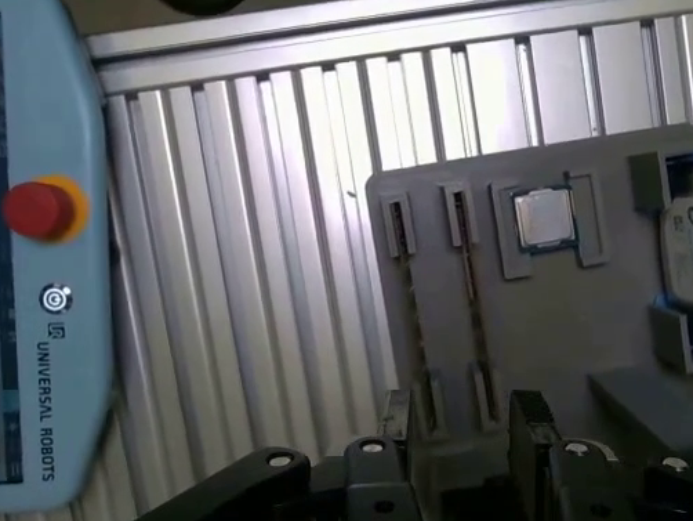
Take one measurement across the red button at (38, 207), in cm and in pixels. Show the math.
Actual size ≈ 2.8 cm
Edge pixels: (31, 238), (44, 184)
Size in the image = √((44 − 31)² + (238 − 184)²) = 56 px
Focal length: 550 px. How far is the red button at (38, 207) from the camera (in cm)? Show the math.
Distance from the camera = focal length × actual size / size in the image = 550 × 2.8 / 56 = 27.5 cm
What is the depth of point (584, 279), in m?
0.334
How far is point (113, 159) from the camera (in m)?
0.325
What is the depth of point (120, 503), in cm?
33.8
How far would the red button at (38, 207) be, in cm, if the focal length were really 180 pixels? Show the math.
Distance from the camera = focal length × actual size / size in the image = 180 × 2.8 / 56 = 9.0 cm
